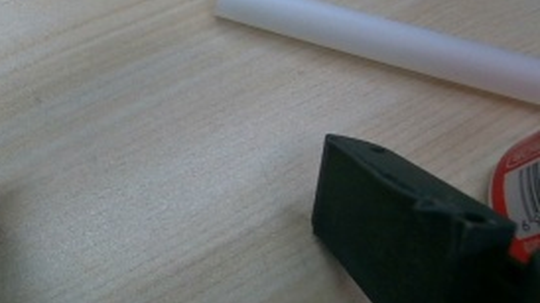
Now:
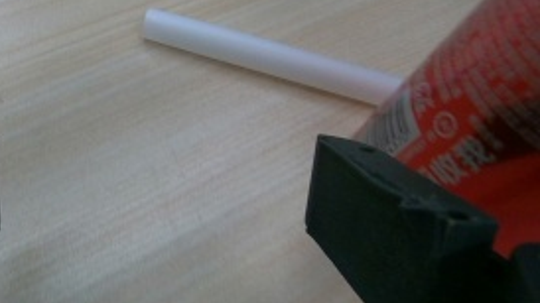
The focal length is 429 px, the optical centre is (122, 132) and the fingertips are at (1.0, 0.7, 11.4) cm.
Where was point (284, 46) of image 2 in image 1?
[400, 25]
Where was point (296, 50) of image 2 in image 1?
[416, 30]
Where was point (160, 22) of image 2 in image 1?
out of view
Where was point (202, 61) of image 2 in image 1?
[295, 46]
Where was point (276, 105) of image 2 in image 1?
[395, 105]
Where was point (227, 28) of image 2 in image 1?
[324, 2]
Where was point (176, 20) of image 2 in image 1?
out of view
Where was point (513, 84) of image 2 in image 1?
out of view
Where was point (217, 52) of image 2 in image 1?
[312, 33]
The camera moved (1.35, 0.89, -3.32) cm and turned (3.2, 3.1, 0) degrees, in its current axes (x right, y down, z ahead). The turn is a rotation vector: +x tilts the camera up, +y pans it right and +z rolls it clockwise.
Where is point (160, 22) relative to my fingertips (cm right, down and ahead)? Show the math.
Same point in image 1: out of view, so can't triangulate
Estimated depth ≈ 16.4 cm
Right of the camera = (x − centre x) × depth / focal length = (160 − 122) × 16.4 / 429 = 1.5 cm
Down from the camera = (y − centre y) × depth / focal length = (22 − 132) × 16.4 / 429 = -4.2 cm
From the fingertips = (right, down, depth) − fingertips = (1.5, -4.2, 16.4) − (1.0, 0.7, 11.4) = (0.5, -4.9, 5.0) cm
Between the fingers? no
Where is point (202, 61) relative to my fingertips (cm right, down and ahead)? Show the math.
Same point in image 1: (295, 46)
Lens distortion: small
Without the rotation = (295, 46) rotated by (-3.2, -3.1, 0) degrees = (267, 72)
Parallax in x = 267 − 202 = 65 px
Pixels from centre = 267 − 122 = 145 px
Depth = (focal length × move right − pixels from centre × move ahead) / parallax = (429 × 1.35 − 145 × (-3.32)) / 65 = (579.15 − (-481.4)) / 65 = 1060.55 / 65 = 16.3 cm
Right of the camera = (x − centre x) × depth / focal length = (202 − 122) × 16.3 / 429 = 3.0 cm
Down from the camera = (y − centre y) × depth / focal length = (61 − 132) × 16.3 / 429 = -2.7 cm
From the fingertips = (right, down, depth) − fingertips = (3.0, -2.7, 16.3) − (1.0, 0.7, 11.4) = (2.0, -3.4, 4.9) cm
Between the fingers? no
